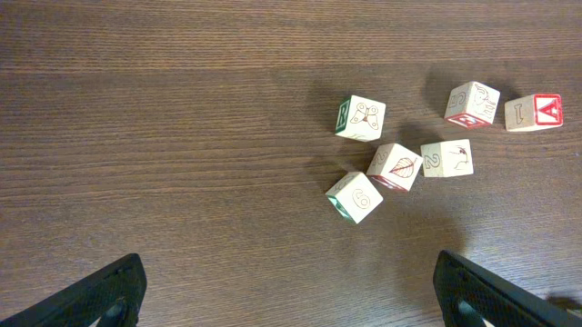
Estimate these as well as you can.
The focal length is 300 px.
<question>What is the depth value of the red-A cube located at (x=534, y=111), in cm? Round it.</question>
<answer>roughly 27 centimetres</answer>
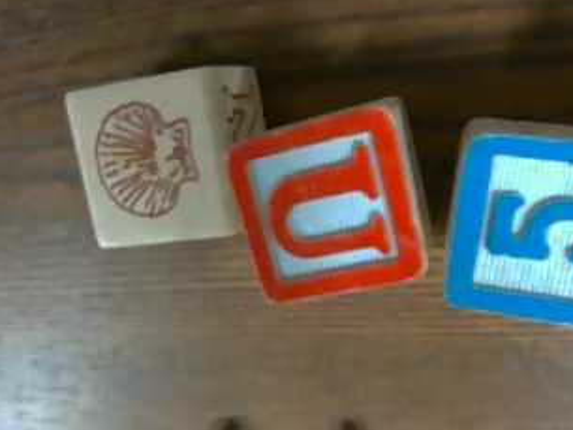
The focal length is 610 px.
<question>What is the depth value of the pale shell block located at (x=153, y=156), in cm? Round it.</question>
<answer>roughly 11 centimetres</answer>
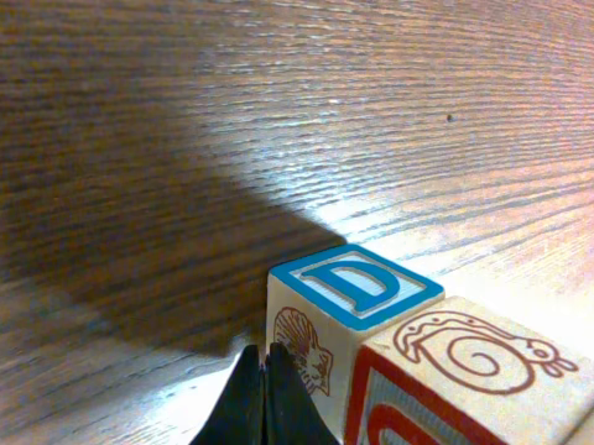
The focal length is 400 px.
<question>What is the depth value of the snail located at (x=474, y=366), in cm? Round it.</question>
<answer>roughly 7 centimetres</answer>
